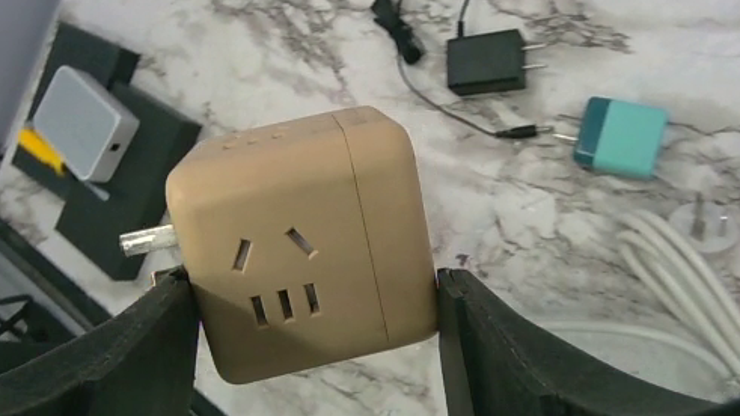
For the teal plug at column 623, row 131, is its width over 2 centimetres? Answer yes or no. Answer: yes
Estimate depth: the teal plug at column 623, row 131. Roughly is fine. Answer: 34 centimetres
